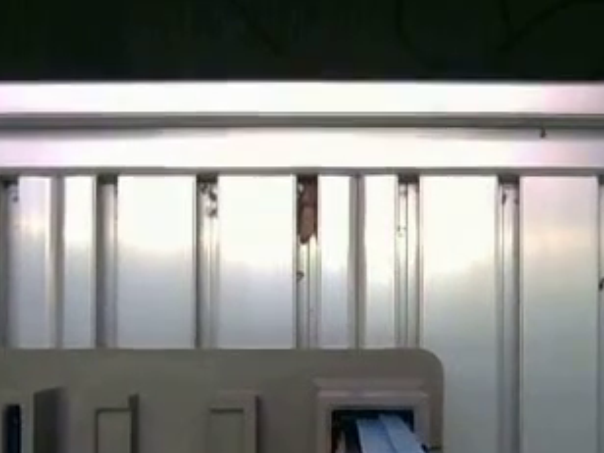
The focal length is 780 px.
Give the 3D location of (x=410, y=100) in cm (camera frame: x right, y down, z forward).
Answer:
(4.3, -4.9, 31.2)

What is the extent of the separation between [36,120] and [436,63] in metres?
0.92

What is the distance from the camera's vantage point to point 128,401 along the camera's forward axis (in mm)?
288

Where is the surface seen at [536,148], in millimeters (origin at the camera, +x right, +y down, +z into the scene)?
(93, -31, 309)

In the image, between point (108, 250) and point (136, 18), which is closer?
point (108, 250)

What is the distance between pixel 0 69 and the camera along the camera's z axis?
47.66 inches

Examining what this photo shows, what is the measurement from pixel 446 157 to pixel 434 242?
34mm

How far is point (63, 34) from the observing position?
3.968 feet

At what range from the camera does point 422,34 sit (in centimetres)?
116.9

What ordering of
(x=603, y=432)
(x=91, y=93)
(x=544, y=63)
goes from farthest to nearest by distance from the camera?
(x=544, y=63) → (x=91, y=93) → (x=603, y=432)

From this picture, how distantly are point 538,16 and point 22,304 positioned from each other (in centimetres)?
101.8

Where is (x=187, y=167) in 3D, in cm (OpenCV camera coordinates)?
(-4.5, -2.3, 31.7)

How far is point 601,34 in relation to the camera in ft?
3.78

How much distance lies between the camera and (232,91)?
318 mm

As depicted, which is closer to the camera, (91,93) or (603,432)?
(603,432)

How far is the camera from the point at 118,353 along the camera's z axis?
301mm

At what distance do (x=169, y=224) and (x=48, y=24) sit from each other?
3.276ft

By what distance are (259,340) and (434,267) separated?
0.244 ft

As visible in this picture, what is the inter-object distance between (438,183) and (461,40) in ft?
2.98

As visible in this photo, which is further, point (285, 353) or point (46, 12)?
point (46, 12)

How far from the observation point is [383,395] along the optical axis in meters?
0.27

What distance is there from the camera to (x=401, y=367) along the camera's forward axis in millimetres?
293

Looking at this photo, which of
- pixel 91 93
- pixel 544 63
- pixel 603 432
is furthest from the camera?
pixel 544 63
